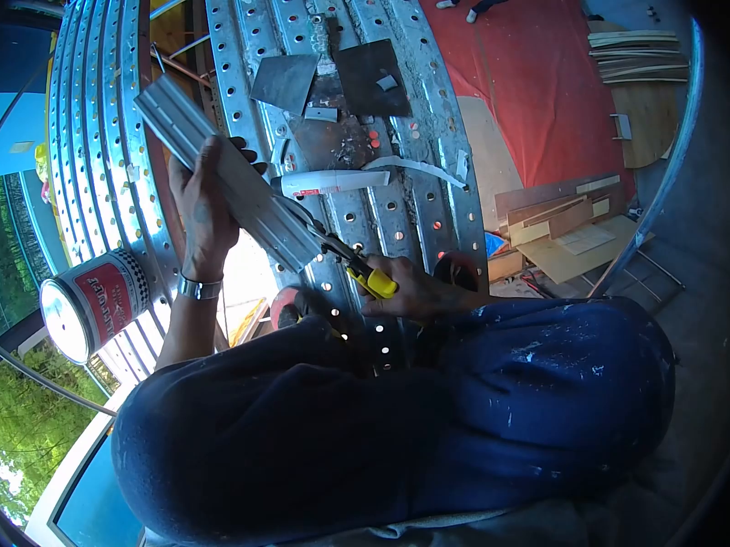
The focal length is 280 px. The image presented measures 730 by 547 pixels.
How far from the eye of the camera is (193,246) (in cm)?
22.6

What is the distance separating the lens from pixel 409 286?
320mm

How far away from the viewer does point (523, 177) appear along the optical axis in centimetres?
291.1

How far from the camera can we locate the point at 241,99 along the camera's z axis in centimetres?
36.8

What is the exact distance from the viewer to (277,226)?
27.7 cm

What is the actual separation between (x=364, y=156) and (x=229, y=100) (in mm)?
254

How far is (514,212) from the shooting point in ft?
9.912

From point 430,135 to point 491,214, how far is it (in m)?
2.989

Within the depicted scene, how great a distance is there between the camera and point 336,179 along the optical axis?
1.281 feet

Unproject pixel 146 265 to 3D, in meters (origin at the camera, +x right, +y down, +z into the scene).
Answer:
(-0.438, -0.015, 0.437)

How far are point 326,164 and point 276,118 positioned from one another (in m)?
0.117

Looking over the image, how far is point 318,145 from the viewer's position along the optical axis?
0.401 meters

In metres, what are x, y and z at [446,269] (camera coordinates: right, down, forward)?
(0.138, -0.007, 0.462)

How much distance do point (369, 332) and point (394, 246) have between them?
0.165 meters

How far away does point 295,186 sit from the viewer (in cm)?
38.8

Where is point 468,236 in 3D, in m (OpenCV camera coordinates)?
(0.185, -0.066, 0.473)
